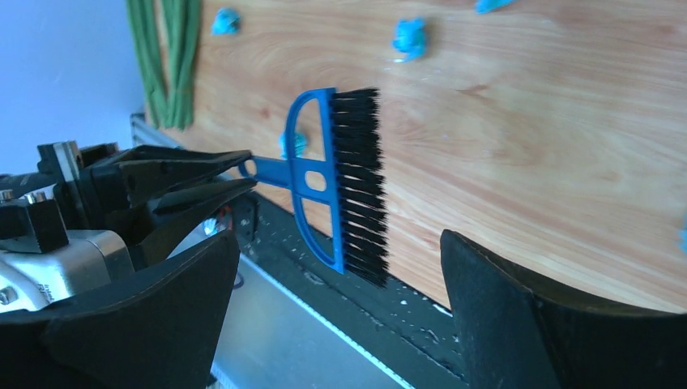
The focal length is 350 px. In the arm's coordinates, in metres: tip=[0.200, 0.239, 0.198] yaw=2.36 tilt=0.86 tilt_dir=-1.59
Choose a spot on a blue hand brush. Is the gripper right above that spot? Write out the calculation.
Blue hand brush: at (352, 194)
Going straight down, the gripper lands at: (375, 210)
Error right in the image: about -0.016 m
Error up in the image: about 0.006 m
Image right, in the arm's axes = (cos(yaw), sin(yaw)) = (cos(2.36), sin(2.36)) = (-0.710, 0.704)
Image up, in the arm's axes = (-sin(yaw), cos(yaw)) = (-0.704, -0.710)
Move = error right * image right + error up * image up = -0.016 * (-0.710, 0.704) + 0.006 * (-0.704, -0.710) = (0.007, -0.016) m
New position = tip + move = (0.200, 0.239) + (0.007, -0.016) = (0.207, 0.223) m
Length of the move = sqrt(0.007^2 + (-0.016)^2) = 0.017 m
Lined up (within 0.02 m)? 0.017 < 0.02, so yes
